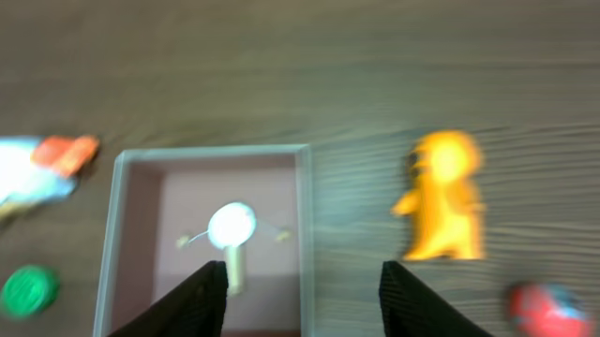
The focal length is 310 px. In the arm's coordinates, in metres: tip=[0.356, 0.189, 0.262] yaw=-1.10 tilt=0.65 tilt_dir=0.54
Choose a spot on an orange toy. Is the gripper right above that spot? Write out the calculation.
Orange toy: pixel (442, 205)
Going straight down, the gripper lands at: (311, 248)
Gap right in the picture ≈ 0.133 m
Gap up in the picture ≈ 0.045 m
Picture right, in the arm's axes = (cos(yaw), sin(yaw)) = (cos(-1.10), sin(-1.10)) = (0.454, -0.891)
Picture up, in the arm's axes = (-sin(yaw), cos(yaw)) = (0.891, 0.454)
Move = gap right × picture right + gap up × picture up = 0.133 × (0.454, -0.891) + 0.045 × (0.891, 0.454) = (0.100, -0.098) m
Goal = tip + move = (0.356, 0.189) + (0.100, -0.098) = (0.456, 0.091) m
Distance to move = √(0.100² + (-0.098)²) = 0.140 m
Lined up (within 0.02 m)? 0.140 ≥ 0.02, so no
